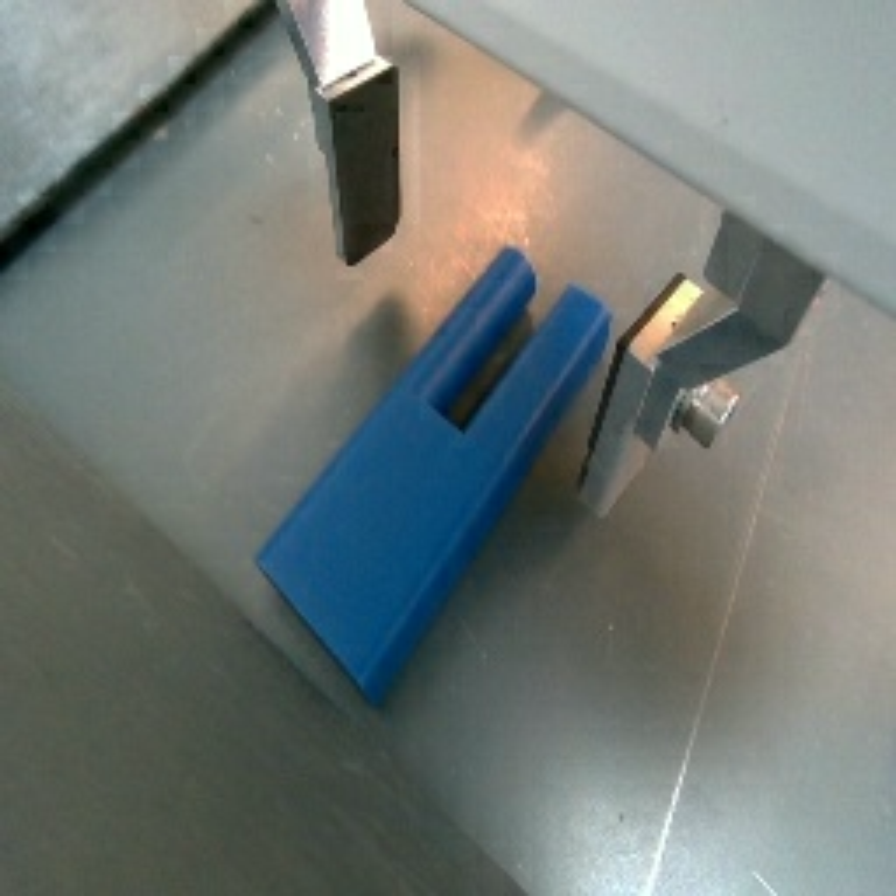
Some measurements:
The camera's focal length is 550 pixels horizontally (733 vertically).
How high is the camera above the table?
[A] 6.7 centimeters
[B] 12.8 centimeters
[B] 12.8 centimeters
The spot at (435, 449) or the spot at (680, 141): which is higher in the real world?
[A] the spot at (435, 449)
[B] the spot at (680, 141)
[B] the spot at (680, 141)
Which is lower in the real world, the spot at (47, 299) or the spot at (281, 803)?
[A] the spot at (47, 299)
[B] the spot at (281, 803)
[A] the spot at (47, 299)
